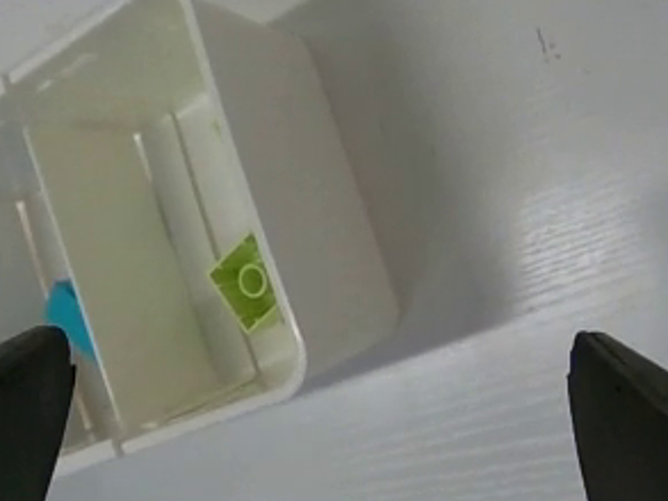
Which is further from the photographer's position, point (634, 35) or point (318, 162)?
point (318, 162)

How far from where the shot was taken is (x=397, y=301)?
1.153ft

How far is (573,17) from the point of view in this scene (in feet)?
1.003

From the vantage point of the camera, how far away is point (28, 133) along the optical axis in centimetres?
35.6

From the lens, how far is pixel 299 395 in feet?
1.245

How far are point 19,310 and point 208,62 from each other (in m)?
0.206

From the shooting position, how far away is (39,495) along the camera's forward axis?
13.7 centimetres

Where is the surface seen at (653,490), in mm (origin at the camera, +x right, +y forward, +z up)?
(38, 107, -29)

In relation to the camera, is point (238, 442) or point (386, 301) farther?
point (238, 442)

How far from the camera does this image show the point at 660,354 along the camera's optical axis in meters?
0.301

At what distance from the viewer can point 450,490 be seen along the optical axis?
1.139 ft

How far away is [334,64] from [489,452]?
0.162 m

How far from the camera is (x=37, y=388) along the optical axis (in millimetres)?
135

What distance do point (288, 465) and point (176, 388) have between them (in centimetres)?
5.9

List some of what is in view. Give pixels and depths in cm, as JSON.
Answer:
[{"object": "tray", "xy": [288, 208], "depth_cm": 29.5}]

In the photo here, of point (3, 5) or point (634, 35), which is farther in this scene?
point (3, 5)

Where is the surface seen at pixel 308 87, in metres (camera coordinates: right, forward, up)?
(-0.010, 0.347, 0.063)

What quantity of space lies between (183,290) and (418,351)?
0.368 feet
